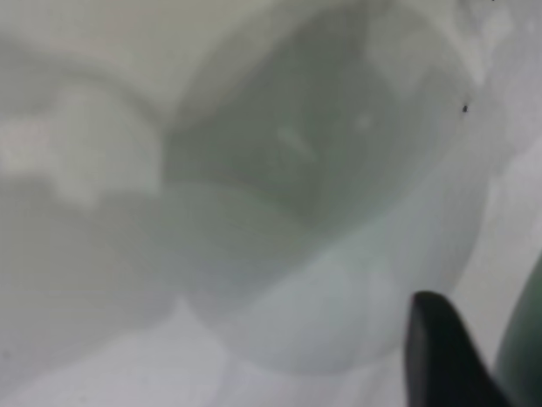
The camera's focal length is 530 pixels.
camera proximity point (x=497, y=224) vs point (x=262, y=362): point (x=262, y=362)
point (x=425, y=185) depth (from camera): 301 millimeters
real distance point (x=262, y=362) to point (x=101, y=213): 108 millimeters
